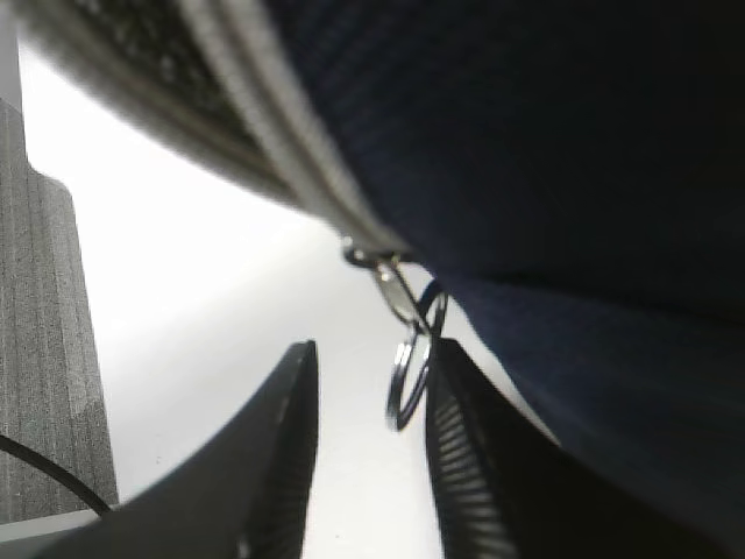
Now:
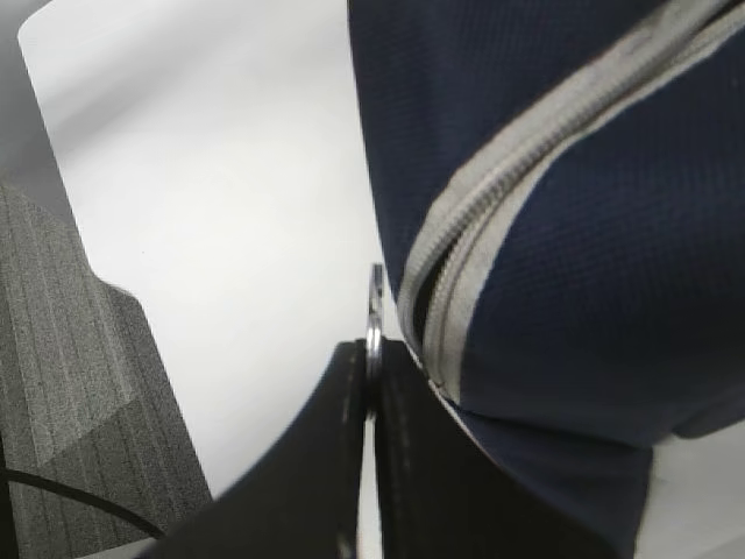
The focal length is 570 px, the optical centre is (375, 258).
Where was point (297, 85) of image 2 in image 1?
out of view
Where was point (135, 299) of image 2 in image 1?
[66, 194]
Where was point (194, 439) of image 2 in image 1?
[104, 362]
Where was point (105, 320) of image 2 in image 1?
hidden
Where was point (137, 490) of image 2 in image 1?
hidden
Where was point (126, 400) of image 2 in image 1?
hidden
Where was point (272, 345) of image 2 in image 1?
[218, 241]
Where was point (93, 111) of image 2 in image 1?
out of view
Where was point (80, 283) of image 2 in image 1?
hidden
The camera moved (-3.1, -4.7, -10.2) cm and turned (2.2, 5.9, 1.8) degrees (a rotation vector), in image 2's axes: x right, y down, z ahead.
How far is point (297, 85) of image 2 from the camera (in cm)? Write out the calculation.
In image 1: out of view, so can't triangulate
Depth by eye ≈ 45.0 cm
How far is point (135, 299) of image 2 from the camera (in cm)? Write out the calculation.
In image 1: (66, 194)
Lens distortion: small
Corrected for the turn = (66, 194) rotated by (-2.2, -5.9, -1.8) degrees = (-15, 224)
Shift in x = -15 − 135 = -150 px
Pixels from centre = -15 − 375 = -390 px
Depth = (focal length × move right − pixels from centre × move ahead) / shift = (570 × (-3.1) − (-390) × (-10.2)) / (-150) = (-1767 − 3978) / (-150) = -5745 / (-150) = 38.3 cm
